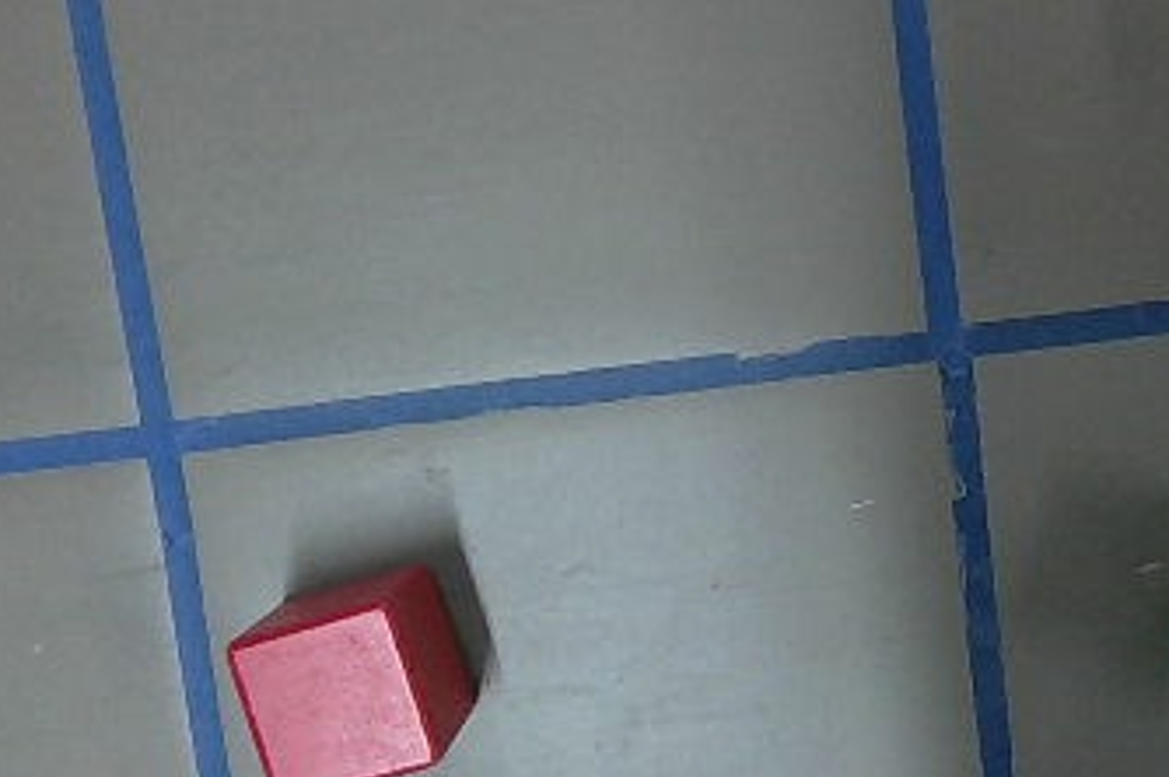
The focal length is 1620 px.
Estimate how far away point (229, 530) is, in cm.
49.5
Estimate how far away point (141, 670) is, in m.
0.500
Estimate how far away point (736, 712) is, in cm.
49.6
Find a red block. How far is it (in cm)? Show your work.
Position in the image: (351, 677)
Edge pixels: (248, 715), (460, 655)
Span in pixels = √((460 − 248)² + (715 − 655)²) = 220 px
True span ≈ 6.4 cm
Depth = focal length × true span / span in pixels = 1620 × 6.4 / 220 = 47.1 cm
